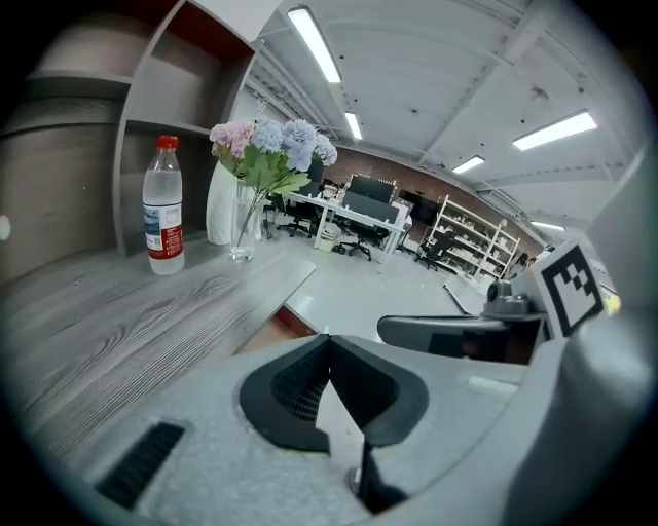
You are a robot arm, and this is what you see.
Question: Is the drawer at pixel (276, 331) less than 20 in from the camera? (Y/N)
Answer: Y

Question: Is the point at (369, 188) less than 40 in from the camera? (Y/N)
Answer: N

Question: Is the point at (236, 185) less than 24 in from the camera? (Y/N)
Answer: Y

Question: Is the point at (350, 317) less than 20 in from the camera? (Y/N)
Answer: N

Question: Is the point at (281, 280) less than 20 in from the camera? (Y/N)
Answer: Y

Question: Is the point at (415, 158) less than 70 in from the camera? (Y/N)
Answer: N

